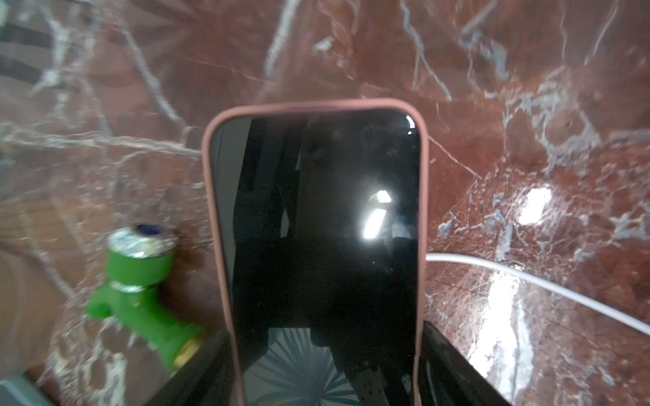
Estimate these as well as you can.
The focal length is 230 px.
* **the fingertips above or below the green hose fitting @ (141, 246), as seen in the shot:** below
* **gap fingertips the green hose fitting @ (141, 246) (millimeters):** 134
